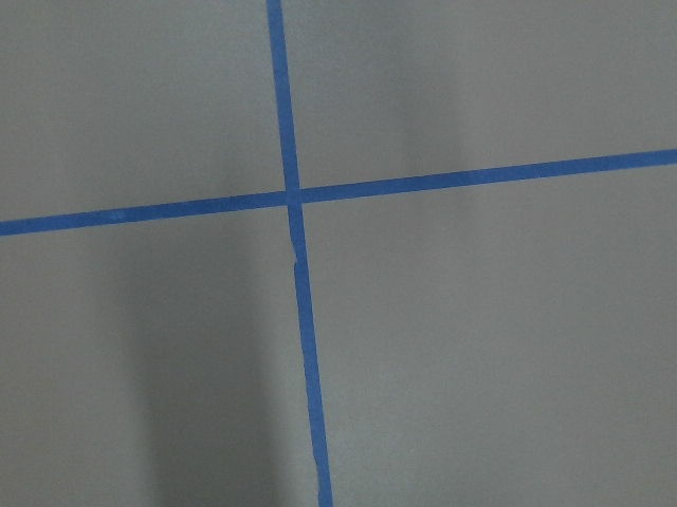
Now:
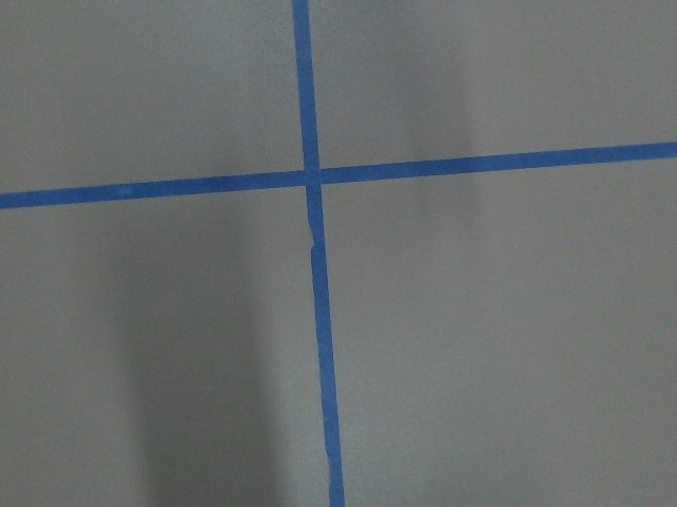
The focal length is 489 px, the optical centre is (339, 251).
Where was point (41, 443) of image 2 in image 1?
[43, 456]
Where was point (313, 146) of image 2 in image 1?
[293, 168]
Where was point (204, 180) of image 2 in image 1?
[192, 202]
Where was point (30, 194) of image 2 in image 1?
[29, 221]
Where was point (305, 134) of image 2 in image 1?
[285, 157]
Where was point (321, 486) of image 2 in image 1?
[309, 492]
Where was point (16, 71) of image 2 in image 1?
[15, 107]
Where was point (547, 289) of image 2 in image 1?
[520, 297]
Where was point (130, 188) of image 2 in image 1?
[123, 212]
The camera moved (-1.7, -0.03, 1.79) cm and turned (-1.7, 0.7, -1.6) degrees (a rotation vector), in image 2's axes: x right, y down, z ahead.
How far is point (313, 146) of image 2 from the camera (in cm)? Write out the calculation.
In image 1: (293, 168)
Lens distortion: small
Without the rotation = (293, 168) rotated by (1.7, -0.7, 1.6) degrees = (289, 152)
Shift in x = 289 - 313 = -24 px
Pixels from centre = 289 - 339 = -50 px
Depth = (focal length * move right - pixels from centre * move ahead) / shift = (489 * (-1.7) - (-50) * 1.79) / (-24) = (-831.3 - (-89.5)) / (-24) = -741.8 / (-24) = 30.9 cm
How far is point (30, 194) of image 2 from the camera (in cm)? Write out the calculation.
In image 1: (29, 221)
Lens distortion: small
Without the rotation = (29, 221) rotated by (1.7, -0.7, 1.6) degrees = (21, 197)
Shift in x = 21 - 30 = -9 px, too small to triangulate
Depth by eye ≈ 31.2 cm
